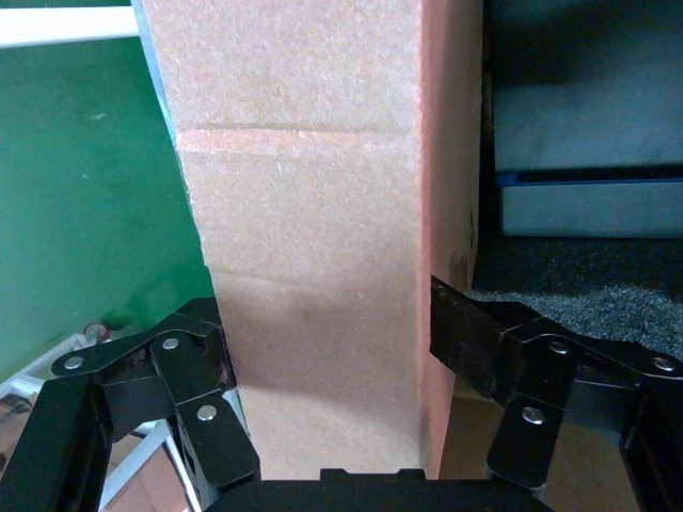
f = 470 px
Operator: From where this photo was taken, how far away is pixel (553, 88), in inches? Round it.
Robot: 12 in
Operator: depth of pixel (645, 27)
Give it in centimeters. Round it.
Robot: 28 cm
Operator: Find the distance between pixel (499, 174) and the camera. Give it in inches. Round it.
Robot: 13 in
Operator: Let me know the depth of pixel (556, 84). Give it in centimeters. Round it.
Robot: 31 cm
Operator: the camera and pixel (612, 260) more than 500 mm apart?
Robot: Nope
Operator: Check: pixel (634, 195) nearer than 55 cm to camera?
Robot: Yep
